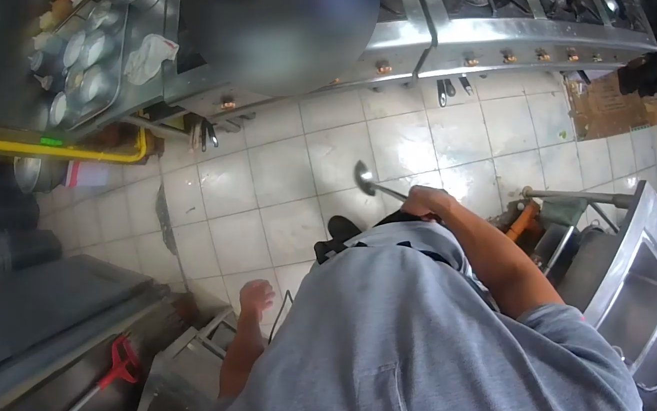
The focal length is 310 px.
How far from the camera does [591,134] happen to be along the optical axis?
1.302 metres

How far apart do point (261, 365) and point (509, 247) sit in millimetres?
375

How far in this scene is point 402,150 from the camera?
1449 millimetres

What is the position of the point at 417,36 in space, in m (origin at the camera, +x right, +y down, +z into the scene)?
(0.228, -0.450, 0.709)

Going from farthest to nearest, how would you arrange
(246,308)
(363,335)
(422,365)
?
(246,308), (363,335), (422,365)

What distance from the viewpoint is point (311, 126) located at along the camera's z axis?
1457 millimetres

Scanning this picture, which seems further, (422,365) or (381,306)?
(381,306)

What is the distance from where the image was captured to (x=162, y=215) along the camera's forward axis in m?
1.575

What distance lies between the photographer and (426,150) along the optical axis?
144.0 cm

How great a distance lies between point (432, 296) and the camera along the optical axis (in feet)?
1.046

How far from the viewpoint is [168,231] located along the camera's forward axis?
1.581 m

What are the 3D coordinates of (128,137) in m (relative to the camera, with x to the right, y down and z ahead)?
(-0.998, -0.317, 1.264)

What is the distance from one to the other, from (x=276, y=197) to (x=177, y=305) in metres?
0.777

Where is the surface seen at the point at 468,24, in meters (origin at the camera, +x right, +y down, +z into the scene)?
(0.379, -0.505, 0.687)

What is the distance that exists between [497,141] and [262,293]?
1.335 meters

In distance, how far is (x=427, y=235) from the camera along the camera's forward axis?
1.951ft

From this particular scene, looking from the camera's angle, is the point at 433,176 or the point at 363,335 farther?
the point at 433,176

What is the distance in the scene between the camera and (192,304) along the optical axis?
1.487m

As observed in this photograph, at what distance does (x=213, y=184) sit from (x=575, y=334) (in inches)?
62.94

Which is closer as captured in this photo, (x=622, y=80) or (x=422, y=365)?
(x=422, y=365)

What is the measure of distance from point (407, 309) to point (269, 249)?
1.274 meters

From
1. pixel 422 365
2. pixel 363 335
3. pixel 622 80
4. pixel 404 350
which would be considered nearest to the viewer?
pixel 422 365

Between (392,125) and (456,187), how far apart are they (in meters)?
0.441
